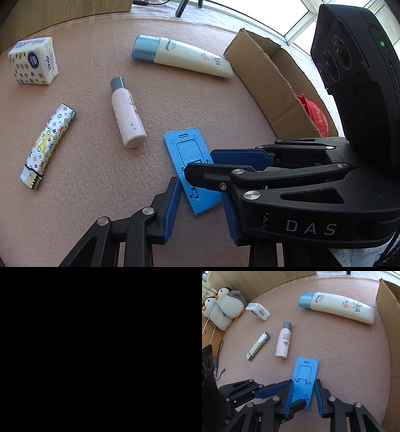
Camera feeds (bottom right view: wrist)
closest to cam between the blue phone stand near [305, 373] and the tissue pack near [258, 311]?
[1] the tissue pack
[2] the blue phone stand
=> [2] the blue phone stand
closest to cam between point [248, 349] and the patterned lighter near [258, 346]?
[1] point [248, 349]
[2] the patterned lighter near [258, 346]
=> [2] the patterned lighter near [258, 346]
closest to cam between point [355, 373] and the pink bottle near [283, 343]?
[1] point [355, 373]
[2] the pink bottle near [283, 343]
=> [1] point [355, 373]
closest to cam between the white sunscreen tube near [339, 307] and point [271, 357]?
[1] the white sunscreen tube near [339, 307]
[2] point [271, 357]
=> [1] the white sunscreen tube near [339, 307]
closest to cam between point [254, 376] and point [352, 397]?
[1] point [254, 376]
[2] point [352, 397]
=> [2] point [352, 397]
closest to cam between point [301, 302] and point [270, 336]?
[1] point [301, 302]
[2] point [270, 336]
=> [1] point [301, 302]
